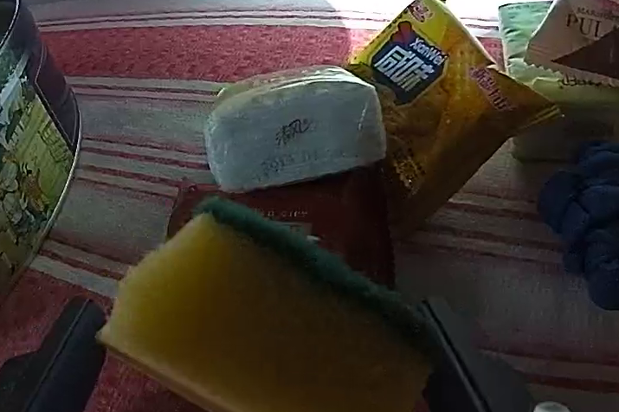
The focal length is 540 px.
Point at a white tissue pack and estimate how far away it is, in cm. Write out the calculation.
Location: (293, 129)
Opposite edges: (204, 143), (381, 111)
Span in pixels = sqrt((381 - 204)^2 + (143 - 111)^2) = 180 px
True span: about 4.7 cm
Depth = focal length * true span / span in pixels = 540 * 4.7 / 180 = 14.1 cm
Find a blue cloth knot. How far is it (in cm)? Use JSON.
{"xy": [604, 220], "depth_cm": 11.7}
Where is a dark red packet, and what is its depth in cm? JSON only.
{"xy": [353, 211], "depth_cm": 13.3}
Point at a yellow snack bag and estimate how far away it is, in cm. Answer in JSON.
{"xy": [448, 107], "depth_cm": 15.2}
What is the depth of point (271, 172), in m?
0.139
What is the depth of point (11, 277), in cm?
18.5
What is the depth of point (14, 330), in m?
0.172
